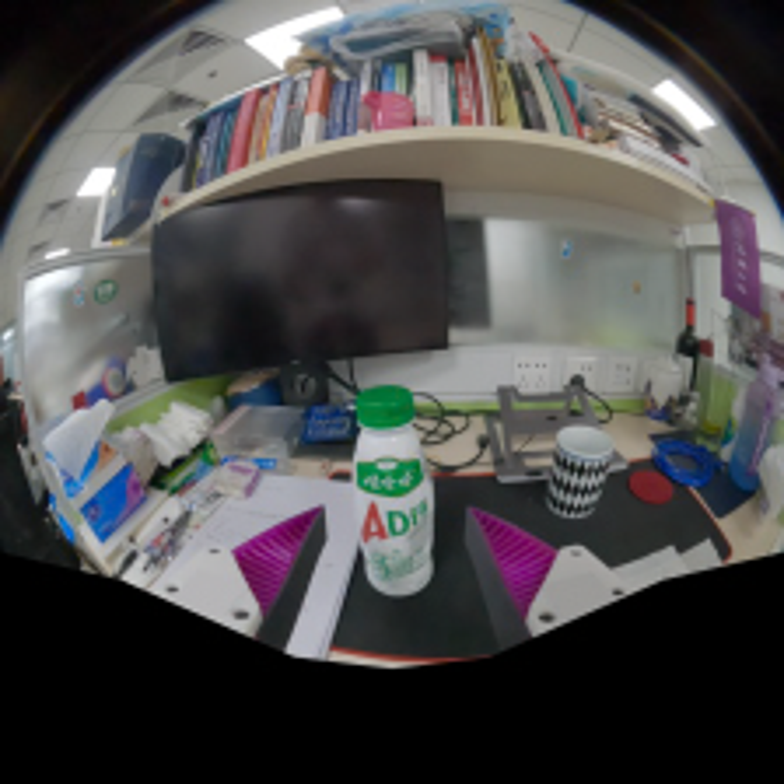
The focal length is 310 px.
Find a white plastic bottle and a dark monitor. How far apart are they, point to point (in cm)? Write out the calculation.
White plastic bottle: pixel (390, 516), depth ≈ 20.4 cm
Dark monitor: pixel (309, 281), depth ≈ 48.1 cm
Offset across the image ≈ 30.6 cm
Depth offset = 48.1 − 20.4 = 27.7 cm
Distance = √(offset across the image² + depth offset²) = √(30.6² + 27.7²) = 41.3 cm
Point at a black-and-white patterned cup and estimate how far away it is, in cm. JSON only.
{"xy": [582, 477], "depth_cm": 28.9}
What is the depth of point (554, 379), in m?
0.58
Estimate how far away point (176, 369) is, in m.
0.48
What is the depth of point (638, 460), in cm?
38.1
